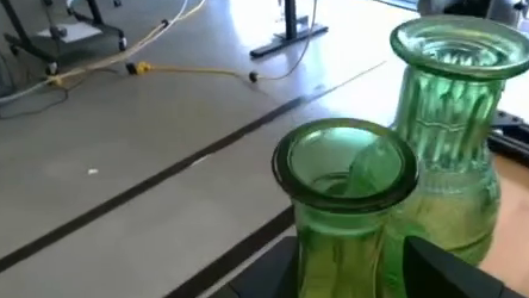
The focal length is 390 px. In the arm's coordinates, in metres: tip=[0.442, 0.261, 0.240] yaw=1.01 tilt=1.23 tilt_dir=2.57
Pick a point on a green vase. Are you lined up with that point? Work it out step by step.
Green vase: pixel (343, 160)
Going straight down, the gripper lands at: (349, 251)
Error right in the picture ≈ -0.003 m
Error up in the picture ≈ 0.011 m
Picture right, in the arm's axes = (cos(yaw), sin(yaw)) = (cos(1.01), sin(1.01)) = (0.532, 0.847)
Picture up, in the arm's axes = (-sin(yaw), cos(yaw)) = (-0.847, 0.532)
Move = error right × picture right + error up × picture up = -0.003 × (0.532, 0.847) + 0.011 × (-0.847, 0.532) = (-0.011, 0.003) m
Target = tip + move = (0.442, 0.261) + (-0.011, 0.003) = (0.431, 0.264) m
Distance to move = √((-0.011)² + 0.003²) = 0.011 m
Lined up (within 0.02 m)? 0.011 < 0.02, so yes
